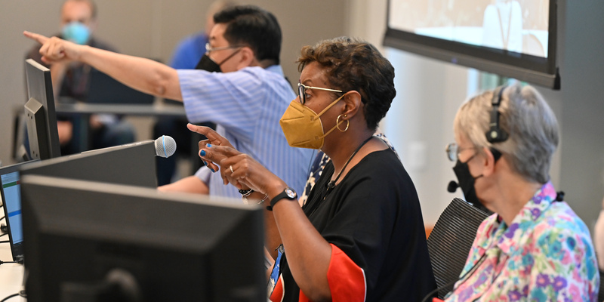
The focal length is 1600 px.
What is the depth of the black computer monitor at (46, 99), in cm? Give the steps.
Edge pixels: (33, 60), (45, 159)
True size ~ 24.9 cm
Apparent size = sqrt((45 - 33)**2 + (159 - 60)**2) = 100 px
Distance from the camera = focal length * true size / apparent size = 1600 * 24.9 / 100 = 398.4 cm
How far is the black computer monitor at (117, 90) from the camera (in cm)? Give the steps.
Edge pixels: (88, 87), (154, 97)
True size ~ 36.6 cm
Apparent size = sqrt((154 - 88)**2 + (97 - 87)**2) = 67 px
Distance from the camera = focal length * true size / apparent size = 1600 * 36.6 / 67 = 874.0 cm
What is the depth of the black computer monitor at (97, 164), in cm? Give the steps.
Edge pixels: (20, 168), (155, 168)
True size ~ 29.9 cm
Apparent size = 155 - 20 = 135 px
Distance from the camera = focal length * true size / apparent size = 1600 * 29.9 / 135 = 354.4 cm
